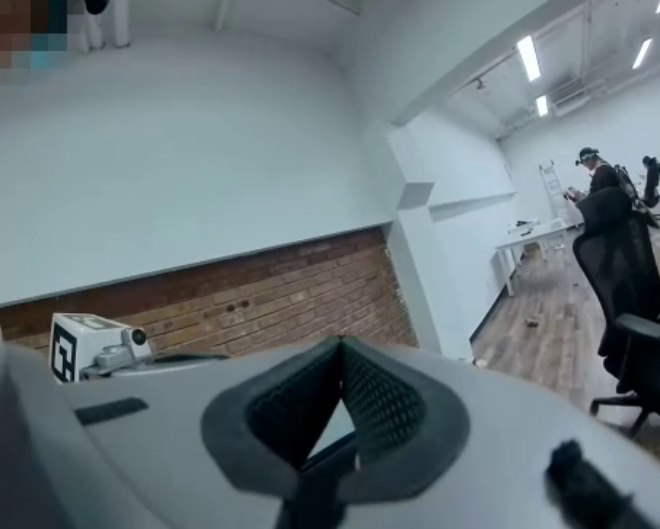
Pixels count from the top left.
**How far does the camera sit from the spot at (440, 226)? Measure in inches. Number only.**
85.6

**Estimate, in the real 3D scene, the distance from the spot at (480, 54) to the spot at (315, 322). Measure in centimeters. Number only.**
191.2

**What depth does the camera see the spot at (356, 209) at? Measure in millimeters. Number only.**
1378

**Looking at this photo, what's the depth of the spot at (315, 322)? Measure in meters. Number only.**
1.268

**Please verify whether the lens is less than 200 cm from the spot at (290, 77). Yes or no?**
yes

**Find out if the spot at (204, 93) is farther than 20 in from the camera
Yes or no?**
yes

